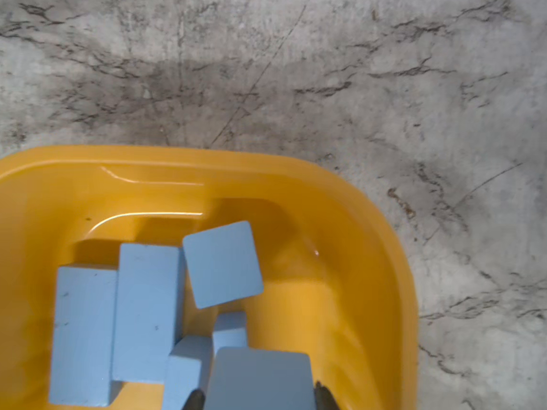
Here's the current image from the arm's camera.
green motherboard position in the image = no green motherboard in this image
